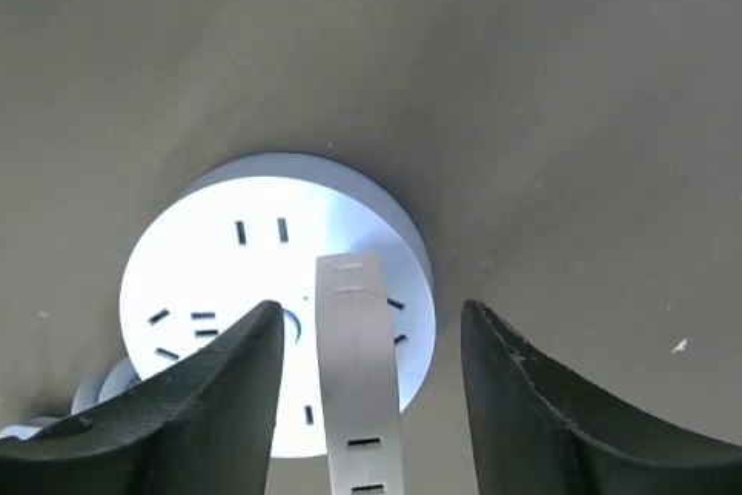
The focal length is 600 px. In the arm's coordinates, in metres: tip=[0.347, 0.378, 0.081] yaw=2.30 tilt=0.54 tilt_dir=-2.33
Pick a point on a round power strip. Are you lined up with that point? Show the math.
Round power strip: pixel (238, 243)
Spot straight below the gripper: (371, 311)
Offset right in the picture ≈ -0.042 m
Offset up in the picture ≈ 0.005 m
Picture right, in the arm's axes = (cos(yaw), sin(yaw)) = (cos(2.30), sin(2.30)) = (-0.666, 0.746)
Picture up, in the arm's axes = (-sin(yaw), cos(yaw)) = (-0.746, -0.666)
Move = offset right * picture right + offset up * picture up = -0.042 * (-0.666, 0.746) + 0.005 * (-0.746, -0.666) = (0.024, -0.035) m
Target = tip + move = (0.347, 0.378) + (0.024, -0.035) = (0.371, 0.343) m
Distance to move = sqrt(0.024^2 + (-0.035)^2) = 0.042 m
Lined up (within 0.02 m)? 0.042 >= 0.02, so no
